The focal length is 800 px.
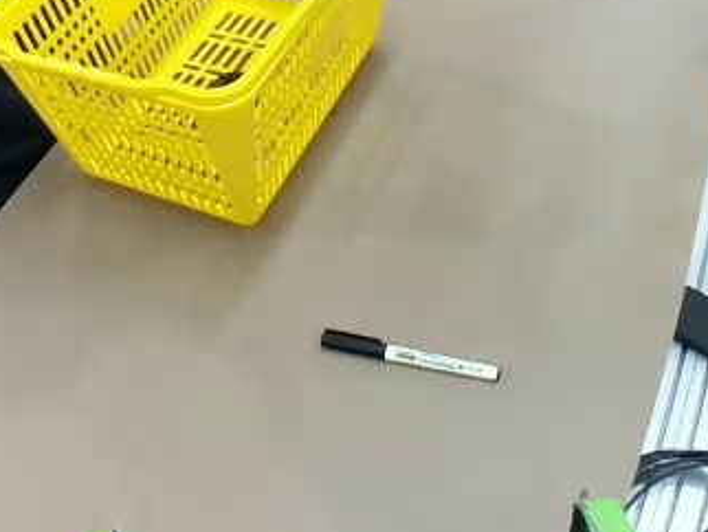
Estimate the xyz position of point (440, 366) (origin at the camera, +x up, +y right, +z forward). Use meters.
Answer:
(-0.074, 0.065, 0.589)

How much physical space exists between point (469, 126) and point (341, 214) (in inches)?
6.18

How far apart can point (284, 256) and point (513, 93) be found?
28.7 cm

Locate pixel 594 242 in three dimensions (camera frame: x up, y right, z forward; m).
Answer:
(0.020, 0.204, 0.655)

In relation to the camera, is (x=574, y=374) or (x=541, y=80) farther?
(x=541, y=80)

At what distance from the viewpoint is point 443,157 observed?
71.4 centimetres

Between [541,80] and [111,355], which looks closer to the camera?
[111,355]

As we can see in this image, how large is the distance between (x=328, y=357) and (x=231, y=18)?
430 millimetres

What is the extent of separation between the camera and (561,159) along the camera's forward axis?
708mm

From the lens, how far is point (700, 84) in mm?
765

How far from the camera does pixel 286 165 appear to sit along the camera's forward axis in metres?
0.682

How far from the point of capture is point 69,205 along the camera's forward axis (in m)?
0.700

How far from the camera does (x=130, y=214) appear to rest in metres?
0.691

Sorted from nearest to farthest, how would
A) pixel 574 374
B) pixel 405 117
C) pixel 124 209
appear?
1. pixel 574 374
2. pixel 124 209
3. pixel 405 117

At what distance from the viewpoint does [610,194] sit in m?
0.684

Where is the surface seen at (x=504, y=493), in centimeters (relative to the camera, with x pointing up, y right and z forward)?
(-15.8, 10.7, 53.5)

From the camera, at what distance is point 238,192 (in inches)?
24.33

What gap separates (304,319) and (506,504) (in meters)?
0.212

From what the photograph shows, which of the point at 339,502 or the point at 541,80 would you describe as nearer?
the point at 339,502

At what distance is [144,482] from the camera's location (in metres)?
0.547

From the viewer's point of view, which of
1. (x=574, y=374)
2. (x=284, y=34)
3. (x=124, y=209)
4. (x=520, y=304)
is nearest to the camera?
(x=284, y=34)

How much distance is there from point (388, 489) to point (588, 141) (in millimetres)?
379

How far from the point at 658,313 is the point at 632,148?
7.09 inches
